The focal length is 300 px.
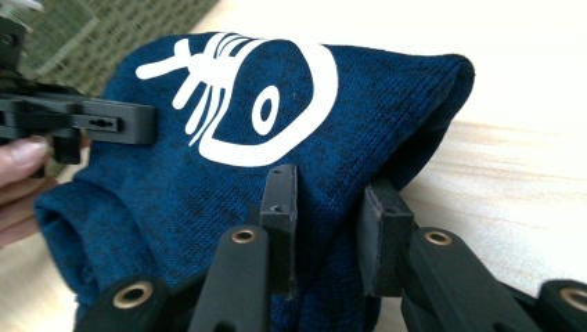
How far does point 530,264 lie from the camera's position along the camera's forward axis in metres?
0.113

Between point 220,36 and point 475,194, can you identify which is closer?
point 475,194

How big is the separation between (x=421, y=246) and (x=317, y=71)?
0.066 metres

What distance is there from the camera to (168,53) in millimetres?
196

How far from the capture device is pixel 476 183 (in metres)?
0.138

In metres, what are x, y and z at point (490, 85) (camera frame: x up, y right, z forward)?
(0.044, 0.108, 0.163)

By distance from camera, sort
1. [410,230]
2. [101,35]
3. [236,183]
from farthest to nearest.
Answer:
[101,35], [236,183], [410,230]

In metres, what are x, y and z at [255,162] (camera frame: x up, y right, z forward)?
(0.001, -0.014, 0.113)

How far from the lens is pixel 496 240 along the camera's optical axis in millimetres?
122

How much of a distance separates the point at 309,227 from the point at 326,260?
1.1 centimetres

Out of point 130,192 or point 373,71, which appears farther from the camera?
point 130,192

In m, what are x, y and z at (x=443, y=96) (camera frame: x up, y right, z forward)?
(0.019, 0.041, 0.082)

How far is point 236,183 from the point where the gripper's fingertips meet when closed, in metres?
0.031

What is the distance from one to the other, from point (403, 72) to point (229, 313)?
0.245ft

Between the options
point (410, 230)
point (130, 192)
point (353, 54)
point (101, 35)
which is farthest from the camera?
point (101, 35)

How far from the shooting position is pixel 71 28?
0.295 meters

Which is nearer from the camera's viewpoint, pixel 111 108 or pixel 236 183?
pixel 236 183

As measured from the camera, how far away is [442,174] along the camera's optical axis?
147 millimetres

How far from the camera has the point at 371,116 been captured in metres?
0.084

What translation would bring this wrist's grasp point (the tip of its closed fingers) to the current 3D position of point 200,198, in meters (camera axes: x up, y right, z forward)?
(-0.007, -0.048, 0.015)

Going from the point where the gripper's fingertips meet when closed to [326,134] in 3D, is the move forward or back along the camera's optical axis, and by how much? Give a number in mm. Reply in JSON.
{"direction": "back", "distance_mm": 21}

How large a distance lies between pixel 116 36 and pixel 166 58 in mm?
188

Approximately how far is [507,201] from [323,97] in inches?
3.77

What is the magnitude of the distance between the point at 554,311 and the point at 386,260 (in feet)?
0.103

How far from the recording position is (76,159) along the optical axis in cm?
20.1

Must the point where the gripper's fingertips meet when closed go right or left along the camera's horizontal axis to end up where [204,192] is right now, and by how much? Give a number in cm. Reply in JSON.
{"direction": "left", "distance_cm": 4.7}

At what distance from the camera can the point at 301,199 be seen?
88 millimetres
